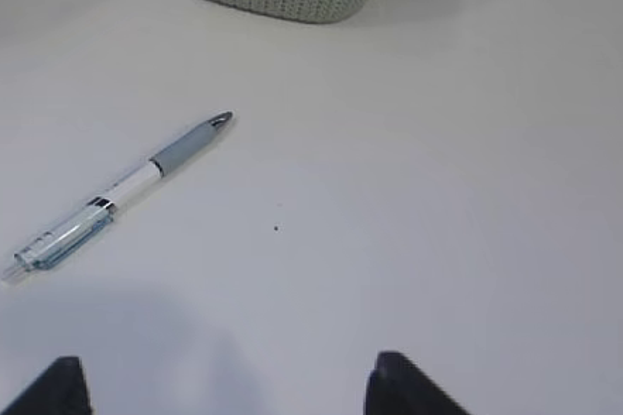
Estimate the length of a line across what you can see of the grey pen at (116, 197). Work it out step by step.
Actual size ≈ 14.5 cm
Opposite edges: (7, 280), (230, 113)
Size in the image = √((230 − 7)² + (280 − 113)²) = 279 px
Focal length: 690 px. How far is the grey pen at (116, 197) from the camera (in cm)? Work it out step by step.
Distance from the camera = focal length × actual size / size in the image = 690 × 14.5 / 279 = 35.9 cm
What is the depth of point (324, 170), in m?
0.37
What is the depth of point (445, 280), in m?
0.35
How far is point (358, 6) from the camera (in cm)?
41.5
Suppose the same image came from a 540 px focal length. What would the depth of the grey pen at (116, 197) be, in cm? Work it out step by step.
Distance from the camera = focal length × actual size / size in the image = 540 × 14.5 / 279 = 28.1 cm
